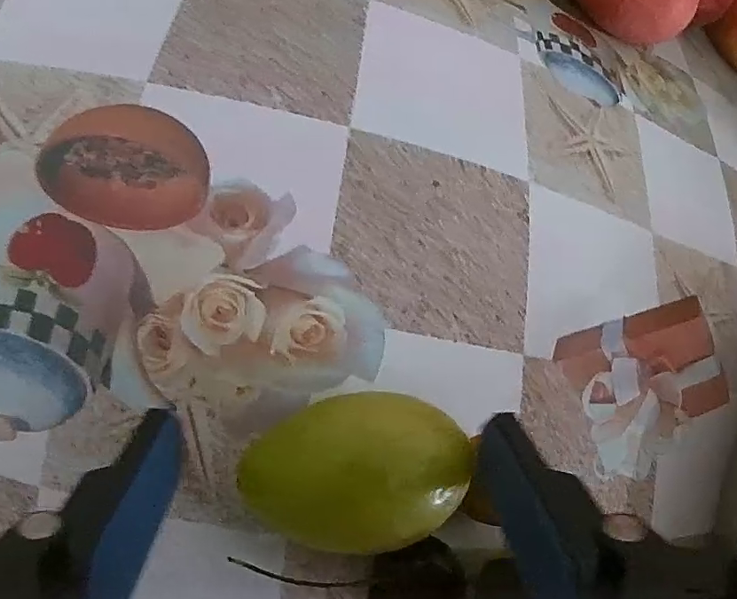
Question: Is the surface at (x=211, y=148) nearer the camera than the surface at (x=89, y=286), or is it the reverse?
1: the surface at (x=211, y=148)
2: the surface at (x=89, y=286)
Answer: 2

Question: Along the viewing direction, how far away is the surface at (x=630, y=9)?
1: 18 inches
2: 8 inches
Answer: 2

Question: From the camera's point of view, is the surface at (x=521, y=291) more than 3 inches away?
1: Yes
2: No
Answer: 1

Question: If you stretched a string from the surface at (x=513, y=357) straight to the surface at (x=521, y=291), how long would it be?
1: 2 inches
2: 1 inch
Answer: 2

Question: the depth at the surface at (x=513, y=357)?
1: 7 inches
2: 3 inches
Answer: 1

